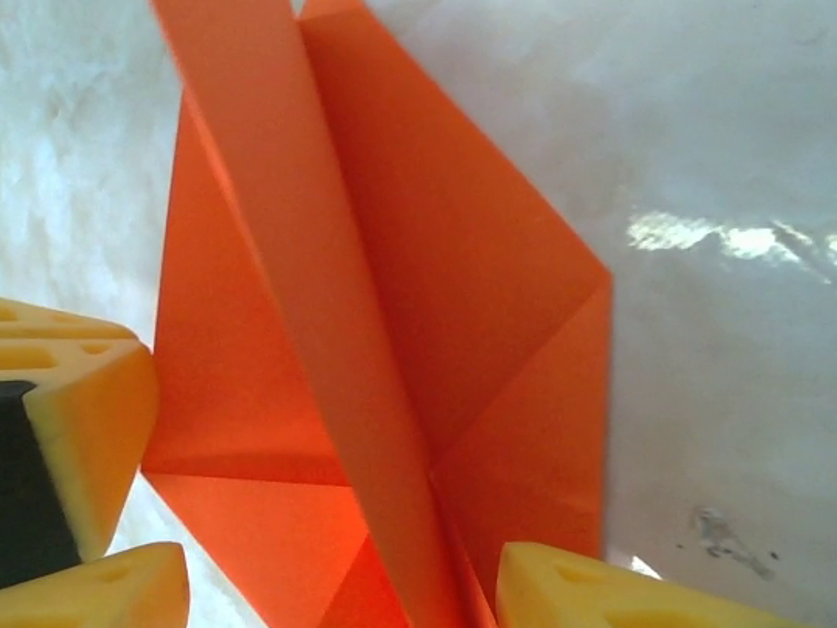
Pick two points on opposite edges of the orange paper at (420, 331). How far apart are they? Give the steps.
Physical span ≈ 8.5 cm
Edges: (157, 335), (607, 329)
Span in the image = √((607 - 157)² + (335 - 329)²) = 450 px
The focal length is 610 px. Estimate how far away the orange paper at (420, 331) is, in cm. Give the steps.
Depth = focal length · physical span / span in the image = 610 · 8.5 / 450 = 11.5 cm
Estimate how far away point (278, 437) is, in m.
0.121
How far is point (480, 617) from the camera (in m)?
0.116
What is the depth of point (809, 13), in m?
0.077
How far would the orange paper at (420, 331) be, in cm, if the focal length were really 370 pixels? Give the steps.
Depth = focal length · physical span / span in the image = 370 · 8.5 / 450 = 7.0 cm
